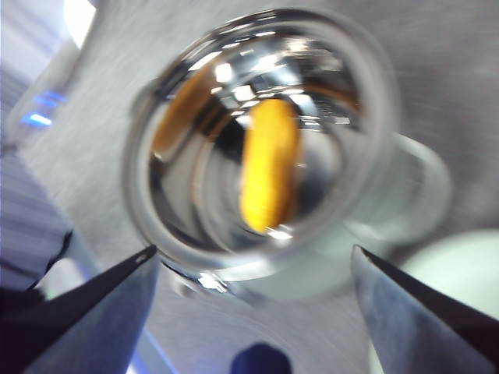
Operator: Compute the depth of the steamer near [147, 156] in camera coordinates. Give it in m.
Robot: 0.324 m
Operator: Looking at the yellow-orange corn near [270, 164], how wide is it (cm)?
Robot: 5.0 cm
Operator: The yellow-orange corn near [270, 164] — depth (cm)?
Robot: 31.2 cm
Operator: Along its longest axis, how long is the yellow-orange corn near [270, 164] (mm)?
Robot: 129 mm
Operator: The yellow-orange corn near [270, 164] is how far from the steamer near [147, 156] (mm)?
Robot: 113 mm
